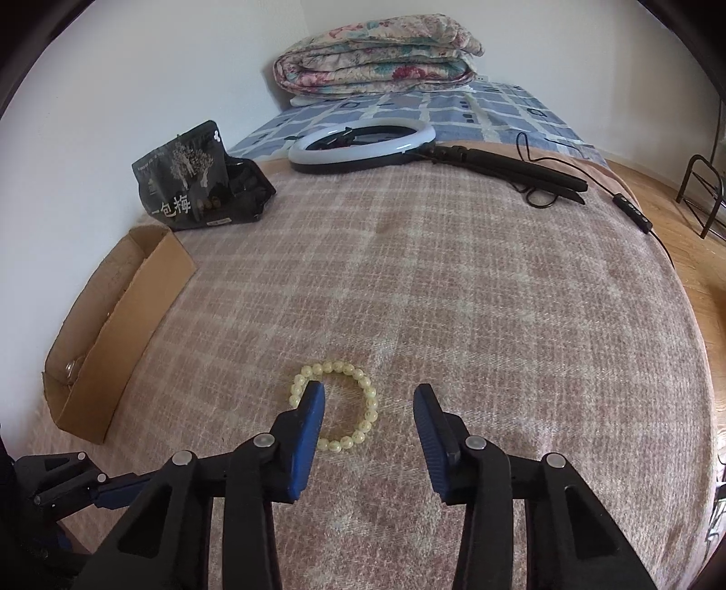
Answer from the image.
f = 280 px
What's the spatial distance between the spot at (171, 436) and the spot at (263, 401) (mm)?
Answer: Approximately 94 millimetres
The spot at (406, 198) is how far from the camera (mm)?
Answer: Approximately 286 millimetres
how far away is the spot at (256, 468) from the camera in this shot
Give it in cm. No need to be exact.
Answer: Approximately 6 centimetres
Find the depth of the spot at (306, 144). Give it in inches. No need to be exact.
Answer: Approximately 17 inches
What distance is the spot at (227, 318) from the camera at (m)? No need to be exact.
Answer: Approximately 0.23 metres
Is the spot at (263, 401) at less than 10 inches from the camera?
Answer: Yes
